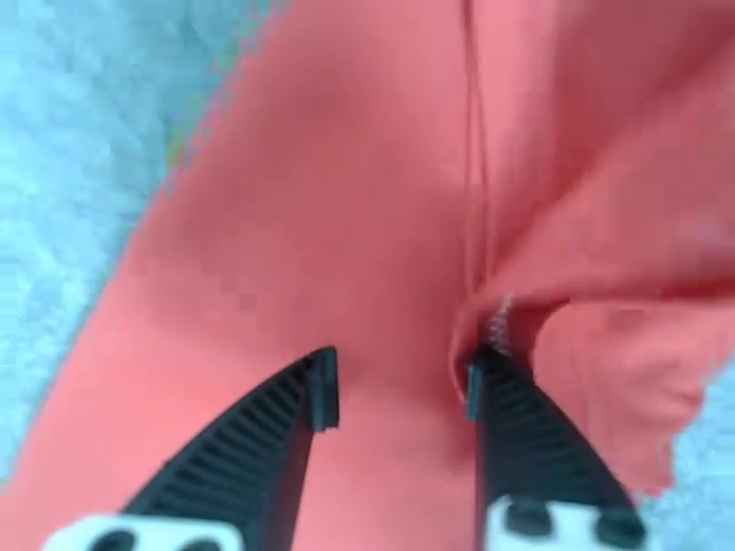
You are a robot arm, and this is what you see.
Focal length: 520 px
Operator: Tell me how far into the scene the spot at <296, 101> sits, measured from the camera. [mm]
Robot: 129 mm
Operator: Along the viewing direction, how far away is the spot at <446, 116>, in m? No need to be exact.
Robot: 0.13 m
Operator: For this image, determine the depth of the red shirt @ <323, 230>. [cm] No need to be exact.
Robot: 14 cm
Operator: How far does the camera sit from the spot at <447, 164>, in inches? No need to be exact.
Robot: 5 in
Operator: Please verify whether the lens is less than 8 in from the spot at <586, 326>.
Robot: yes
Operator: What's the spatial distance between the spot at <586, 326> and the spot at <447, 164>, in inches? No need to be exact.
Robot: 2 in
